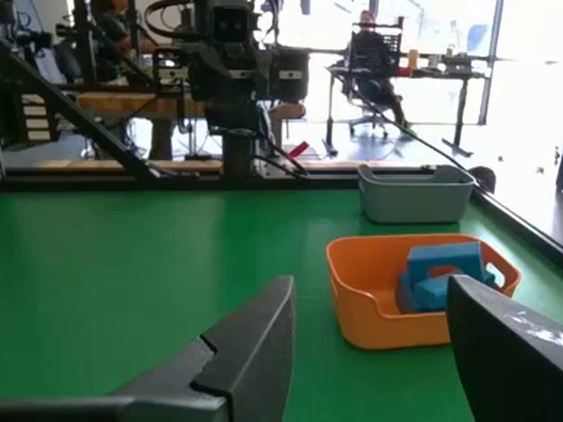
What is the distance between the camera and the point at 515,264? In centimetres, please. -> ~50.6 centimetres.
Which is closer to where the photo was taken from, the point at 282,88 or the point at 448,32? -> The point at 282,88.
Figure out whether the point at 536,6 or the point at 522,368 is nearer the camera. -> The point at 522,368.
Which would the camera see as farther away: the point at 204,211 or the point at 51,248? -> The point at 204,211.
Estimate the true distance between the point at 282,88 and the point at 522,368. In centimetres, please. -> ~55.3 centimetres.
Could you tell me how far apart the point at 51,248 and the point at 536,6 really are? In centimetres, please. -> ~472.2 centimetres.
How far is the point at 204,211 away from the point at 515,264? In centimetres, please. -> ~40.2 centimetres.
